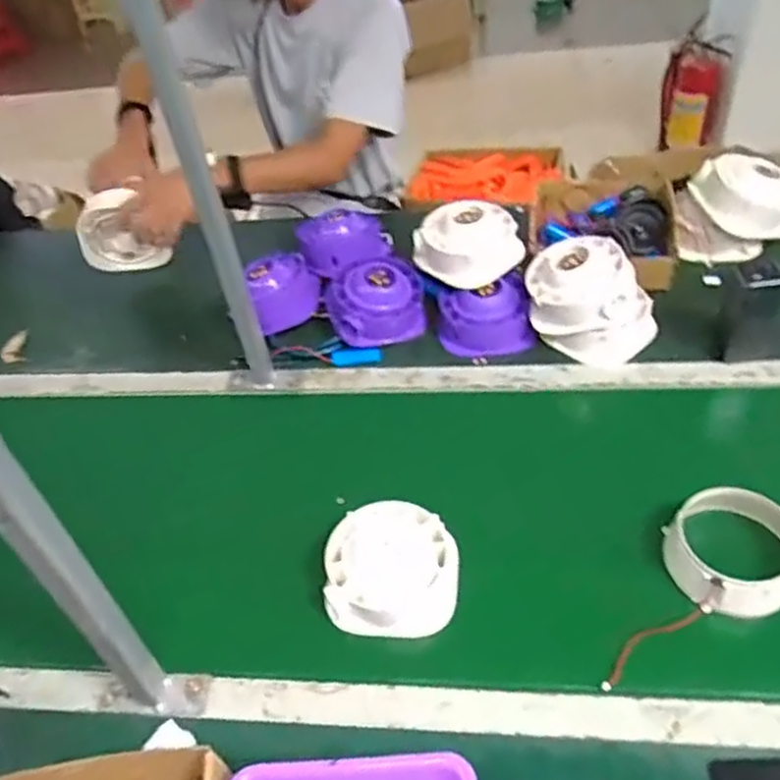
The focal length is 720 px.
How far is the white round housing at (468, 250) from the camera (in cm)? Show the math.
Edge pixels: (412, 247), (525, 247)
True size ≈ 16.4 cm
Size in pixels = 525 - 412 = 113 px
Depth = focal length × true size / size in pixels = 720 × 16.4 / 113 = 104.5 cm
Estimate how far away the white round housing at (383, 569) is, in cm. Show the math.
Edge pixels: (391, 500), (391, 638)
True size ≈ 14.7 cm
Size in pixels = 638 - 500 = 138 px
Depth = focal length × true size / size in pixels = 720 × 14.7 / 138 = 76.7 cm
